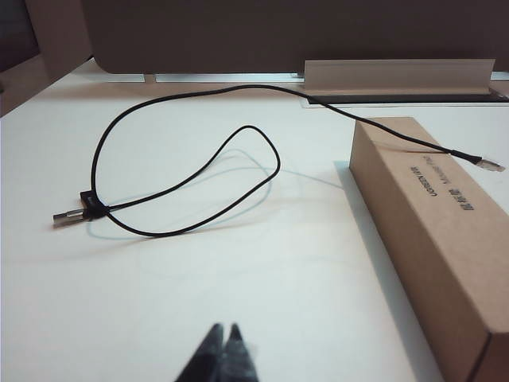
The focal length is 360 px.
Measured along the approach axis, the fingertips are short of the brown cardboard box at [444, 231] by 0.14 meters.
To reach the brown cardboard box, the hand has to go right.
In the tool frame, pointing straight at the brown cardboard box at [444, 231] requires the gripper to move down.
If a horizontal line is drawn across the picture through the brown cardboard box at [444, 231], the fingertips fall below it.
